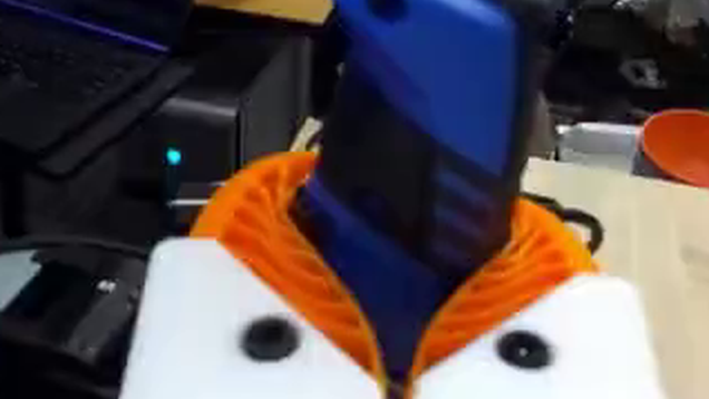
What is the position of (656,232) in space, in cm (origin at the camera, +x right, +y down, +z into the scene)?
(30.0, 3.3, 81.3)

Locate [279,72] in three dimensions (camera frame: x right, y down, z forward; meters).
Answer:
(-0.146, -0.250, 1.586)

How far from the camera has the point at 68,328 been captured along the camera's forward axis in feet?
1.231

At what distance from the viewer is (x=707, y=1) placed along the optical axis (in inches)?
113.98

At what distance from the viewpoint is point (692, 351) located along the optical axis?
687mm

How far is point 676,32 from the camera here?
244.6 centimetres

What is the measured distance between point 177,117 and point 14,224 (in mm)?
485

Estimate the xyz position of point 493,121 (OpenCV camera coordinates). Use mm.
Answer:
(25, -14, 144)

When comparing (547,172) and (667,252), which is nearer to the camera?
(667,252)

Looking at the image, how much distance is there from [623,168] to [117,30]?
0.667 m

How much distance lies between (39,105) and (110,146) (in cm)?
8.7

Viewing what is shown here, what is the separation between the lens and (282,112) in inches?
65.67

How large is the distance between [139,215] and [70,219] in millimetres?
182

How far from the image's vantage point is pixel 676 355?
0.679 m

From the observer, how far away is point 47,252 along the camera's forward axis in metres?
0.409

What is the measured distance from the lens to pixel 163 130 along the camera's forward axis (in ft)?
4.799

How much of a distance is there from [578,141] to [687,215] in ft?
0.887

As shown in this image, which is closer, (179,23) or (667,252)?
(667,252)

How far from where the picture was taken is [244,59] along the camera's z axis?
1.520 m

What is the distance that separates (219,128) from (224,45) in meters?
0.214
